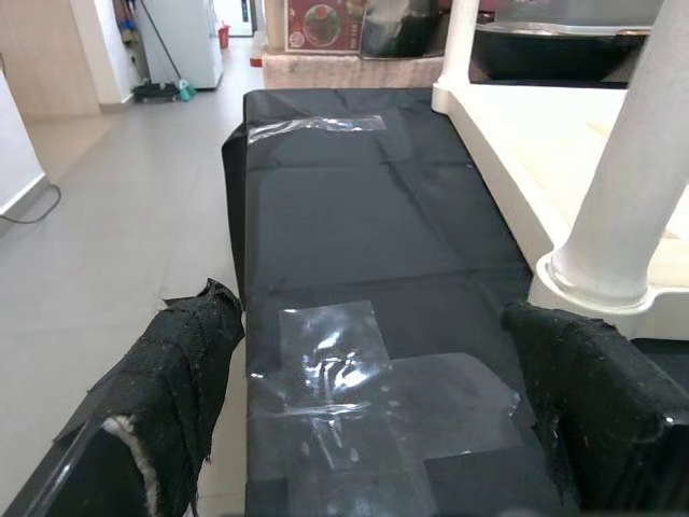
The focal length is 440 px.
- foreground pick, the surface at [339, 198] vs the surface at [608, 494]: the surface at [608, 494]
